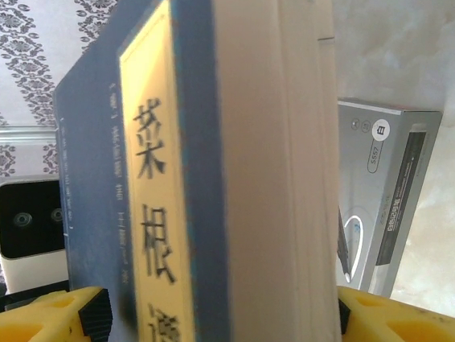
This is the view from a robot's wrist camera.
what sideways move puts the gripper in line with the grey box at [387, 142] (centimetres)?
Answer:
right 11.1 centimetres
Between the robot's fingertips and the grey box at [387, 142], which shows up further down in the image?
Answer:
the robot's fingertips
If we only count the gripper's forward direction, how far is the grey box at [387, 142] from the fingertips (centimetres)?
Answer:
12.2 centimetres
